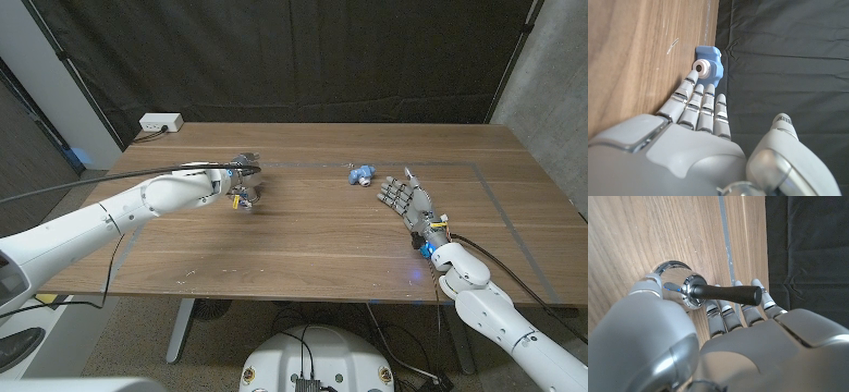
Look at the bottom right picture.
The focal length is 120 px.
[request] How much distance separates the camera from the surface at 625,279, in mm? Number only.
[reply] 132
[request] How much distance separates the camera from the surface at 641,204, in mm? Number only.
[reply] 140
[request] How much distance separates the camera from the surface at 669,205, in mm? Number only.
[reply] 166
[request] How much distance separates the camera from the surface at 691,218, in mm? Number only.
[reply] 194
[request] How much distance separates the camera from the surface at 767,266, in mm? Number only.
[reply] 489
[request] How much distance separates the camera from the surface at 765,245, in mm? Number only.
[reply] 462
